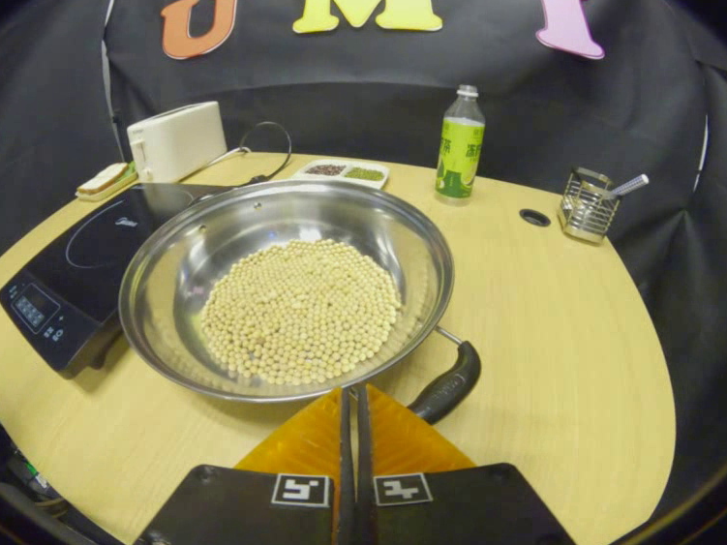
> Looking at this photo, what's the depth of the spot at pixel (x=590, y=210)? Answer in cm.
38.1 cm
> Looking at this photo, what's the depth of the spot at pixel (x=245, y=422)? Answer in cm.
19.8 cm
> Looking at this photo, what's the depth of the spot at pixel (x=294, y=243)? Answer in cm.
34.9 cm
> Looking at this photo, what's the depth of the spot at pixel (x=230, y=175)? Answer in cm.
56.7 cm
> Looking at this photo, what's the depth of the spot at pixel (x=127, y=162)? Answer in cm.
76.9 cm
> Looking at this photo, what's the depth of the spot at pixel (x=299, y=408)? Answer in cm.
21.2 cm
